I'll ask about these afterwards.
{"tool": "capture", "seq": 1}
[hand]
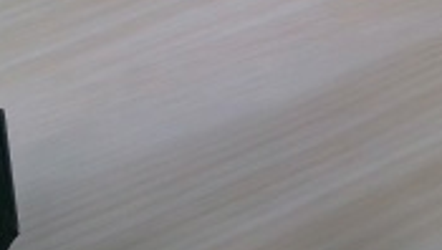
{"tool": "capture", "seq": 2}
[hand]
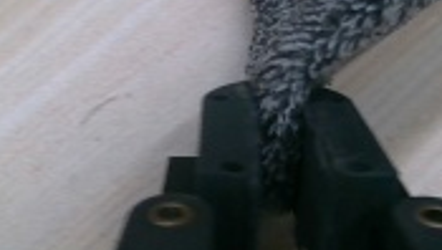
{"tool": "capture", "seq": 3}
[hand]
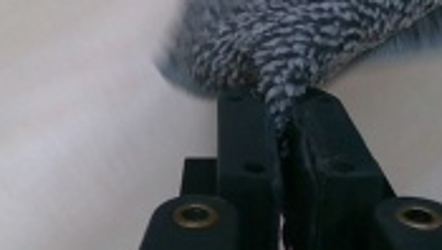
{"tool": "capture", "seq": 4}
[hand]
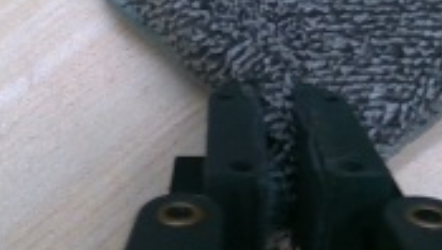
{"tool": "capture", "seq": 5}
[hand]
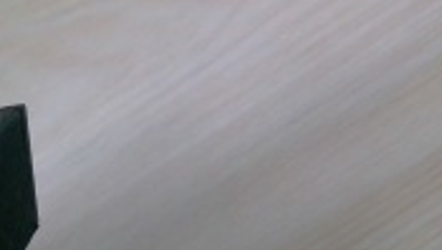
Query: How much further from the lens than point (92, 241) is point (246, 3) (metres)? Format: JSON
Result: {"answer_m": 0.027}
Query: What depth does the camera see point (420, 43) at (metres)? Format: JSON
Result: {"answer_m": 0.163}
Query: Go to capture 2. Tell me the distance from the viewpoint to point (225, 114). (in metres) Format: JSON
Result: {"answer_m": 0.089}
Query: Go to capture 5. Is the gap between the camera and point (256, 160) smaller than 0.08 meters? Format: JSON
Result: {"answer": false}
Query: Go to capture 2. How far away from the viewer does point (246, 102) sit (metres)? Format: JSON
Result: {"answer_m": 0.092}
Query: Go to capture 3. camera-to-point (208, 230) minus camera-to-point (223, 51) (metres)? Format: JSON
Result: {"answer_m": -0.045}
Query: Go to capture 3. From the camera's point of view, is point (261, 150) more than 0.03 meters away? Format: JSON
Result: {"answer": true}
